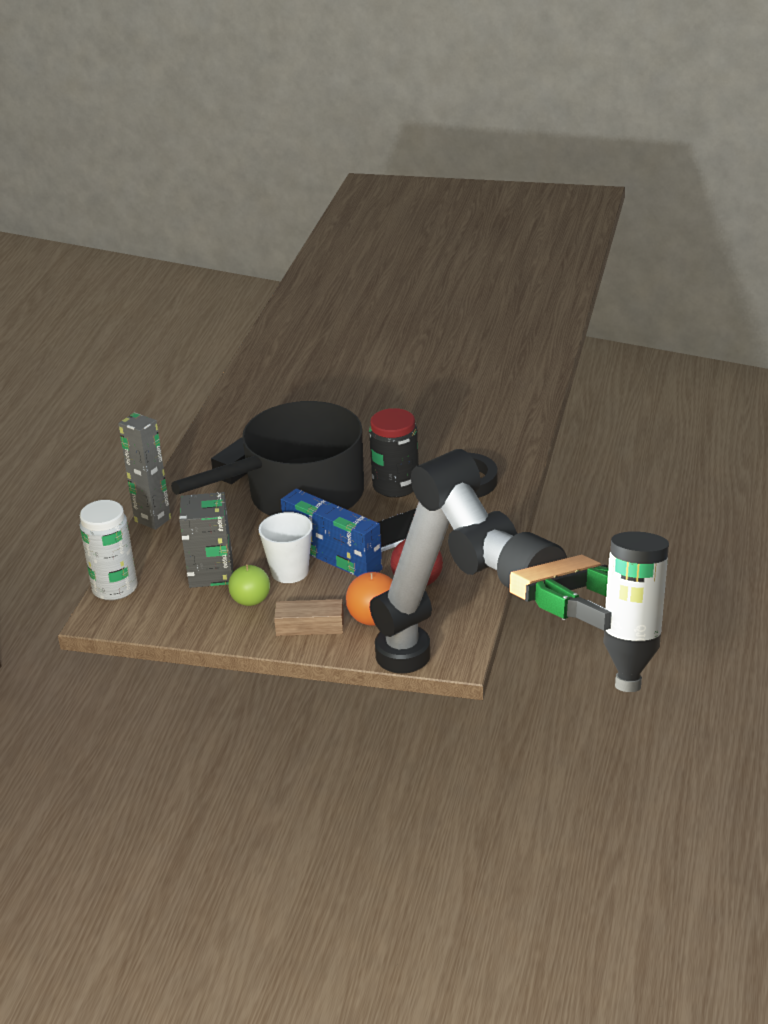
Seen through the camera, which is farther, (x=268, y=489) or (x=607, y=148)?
(x=607, y=148)

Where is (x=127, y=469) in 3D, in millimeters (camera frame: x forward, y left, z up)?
(2665, 418, 69)

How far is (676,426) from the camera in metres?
4.538

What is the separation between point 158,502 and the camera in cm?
268.7

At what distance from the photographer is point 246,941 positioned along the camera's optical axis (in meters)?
3.104

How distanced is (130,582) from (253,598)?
20.4 centimetres

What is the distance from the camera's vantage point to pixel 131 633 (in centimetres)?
248.0

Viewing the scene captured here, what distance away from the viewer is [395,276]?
3429 millimetres

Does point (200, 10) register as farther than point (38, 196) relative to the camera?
No

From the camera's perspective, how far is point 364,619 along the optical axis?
7.990ft

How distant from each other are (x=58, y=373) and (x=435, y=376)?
217.7 cm

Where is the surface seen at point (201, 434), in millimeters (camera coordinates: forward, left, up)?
(2945, 329, 140)

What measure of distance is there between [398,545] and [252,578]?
0.231m

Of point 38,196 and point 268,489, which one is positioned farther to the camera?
point 38,196

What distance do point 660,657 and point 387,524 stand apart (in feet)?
4.162

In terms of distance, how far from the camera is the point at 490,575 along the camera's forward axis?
2.557 meters

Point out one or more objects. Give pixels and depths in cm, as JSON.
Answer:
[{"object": "jar", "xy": [393, 451], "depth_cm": 268.9}, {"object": "block", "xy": [309, 617], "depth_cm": 243.7}]

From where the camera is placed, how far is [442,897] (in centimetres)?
317.0
